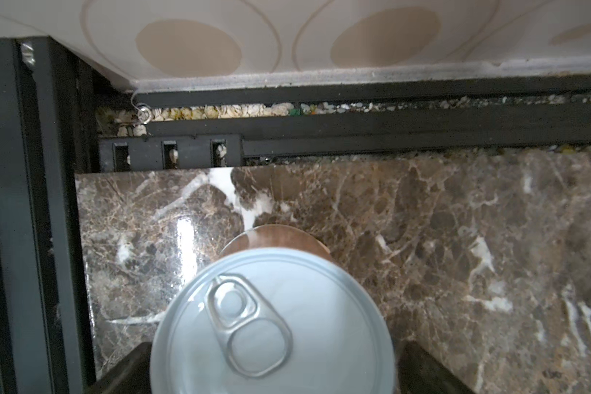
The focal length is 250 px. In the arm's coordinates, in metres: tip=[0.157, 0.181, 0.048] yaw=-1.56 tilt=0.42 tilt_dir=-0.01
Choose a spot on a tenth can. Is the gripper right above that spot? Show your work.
Tenth can: pixel (271, 321)
Going straight down, the gripper lands at: (274, 361)
Gap right in the picture ≈ -0.001 m
Gap up in the picture ≈ 0.022 m
Picture right, in the arm's axes = (cos(yaw), sin(yaw)) = (cos(-1.56), sin(-1.56)) = (0.011, -1.000)
Picture up, in the arm's axes = (-sin(yaw), cos(yaw)) = (1.000, 0.011)
Move = gap right × picture right + gap up × picture up = -0.001 × (0.011, -1.000) + 0.022 × (1.000, 0.011) = (0.022, 0.001) m
Goal = tip + move = (0.157, 0.181) + (0.022, 0.001) = (0.179, 0.182) m
Length of the move = √(0.022² + 0.001²) = 0.022 m
Lined up (within 0.02 m)? 0.022 ≥ 0.02, so no
